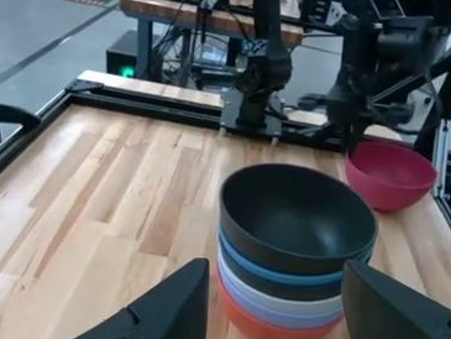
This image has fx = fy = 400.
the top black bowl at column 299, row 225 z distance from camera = 44.6 cm.
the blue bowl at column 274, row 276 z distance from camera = 33.7 cm.
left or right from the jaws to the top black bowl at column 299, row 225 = Right.
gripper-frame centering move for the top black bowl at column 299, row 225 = Right 4.8 cm, down 11.3 cm.
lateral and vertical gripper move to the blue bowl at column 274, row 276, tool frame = Right 1.3 cm, down 11.2 cm.
